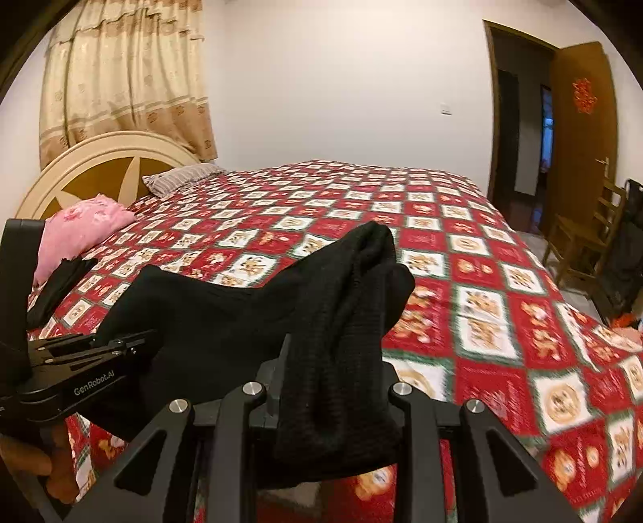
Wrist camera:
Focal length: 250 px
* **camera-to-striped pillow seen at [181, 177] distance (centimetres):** 131
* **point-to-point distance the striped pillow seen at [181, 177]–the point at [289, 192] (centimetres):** 97
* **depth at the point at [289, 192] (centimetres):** 86
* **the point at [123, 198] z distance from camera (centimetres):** 114
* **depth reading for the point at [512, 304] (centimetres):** 28
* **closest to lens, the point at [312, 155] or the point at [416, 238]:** point at [416, 238]
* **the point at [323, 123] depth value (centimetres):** 181
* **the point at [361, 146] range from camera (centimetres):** 188
